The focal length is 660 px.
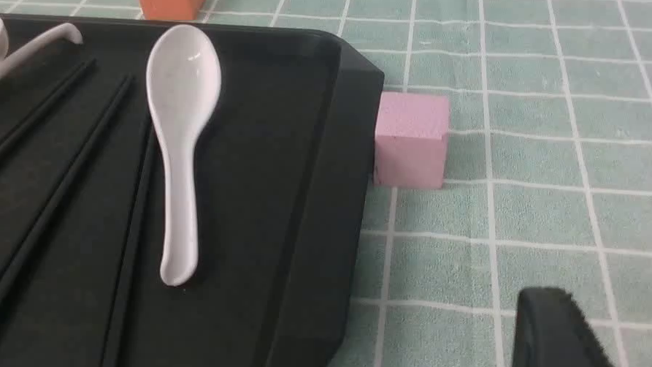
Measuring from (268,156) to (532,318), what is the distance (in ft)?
0.818

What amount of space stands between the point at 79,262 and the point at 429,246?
0.155 m

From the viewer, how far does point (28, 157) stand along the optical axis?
1.140 ft

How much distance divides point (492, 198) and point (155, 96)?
18.3 cm

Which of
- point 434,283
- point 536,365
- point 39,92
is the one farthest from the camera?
point 39,92

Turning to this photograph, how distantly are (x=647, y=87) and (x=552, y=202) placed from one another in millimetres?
121

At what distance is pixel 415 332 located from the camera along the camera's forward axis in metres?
0.265

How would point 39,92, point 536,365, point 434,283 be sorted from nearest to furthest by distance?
point 536,365 → point 434,283 → point 39,92

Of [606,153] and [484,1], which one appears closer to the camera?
[606,153]

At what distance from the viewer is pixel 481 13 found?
45.4cm

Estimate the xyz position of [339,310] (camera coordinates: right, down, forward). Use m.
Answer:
(0.005, 0.046, 0.243)

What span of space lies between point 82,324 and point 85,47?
21.8 centimetres

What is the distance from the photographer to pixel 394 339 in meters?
0.263

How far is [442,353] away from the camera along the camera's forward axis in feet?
0.845

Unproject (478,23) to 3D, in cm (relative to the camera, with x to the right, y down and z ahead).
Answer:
(10.3, -10.7, 44.2)

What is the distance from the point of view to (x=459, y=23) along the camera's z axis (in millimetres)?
445

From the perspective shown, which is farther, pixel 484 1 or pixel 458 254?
pixel 484 1

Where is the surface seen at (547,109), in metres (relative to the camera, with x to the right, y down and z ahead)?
(0.124, -0.042, 0.370)

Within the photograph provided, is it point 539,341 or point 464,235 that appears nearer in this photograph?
point 539,341

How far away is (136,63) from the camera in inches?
16.13

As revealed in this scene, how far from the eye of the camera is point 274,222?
307 mm

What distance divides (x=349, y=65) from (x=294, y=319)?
0.175 metres

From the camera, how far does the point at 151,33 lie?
41.8 cm
